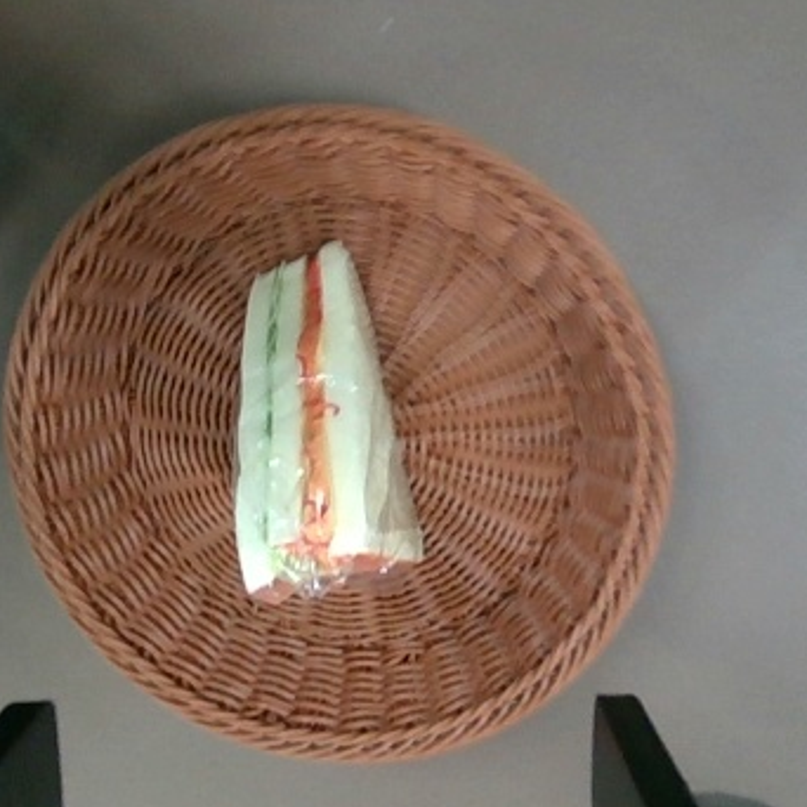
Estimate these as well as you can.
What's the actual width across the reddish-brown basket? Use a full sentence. The breadth of the reddish-brown basket is about 28.9 centimeters.
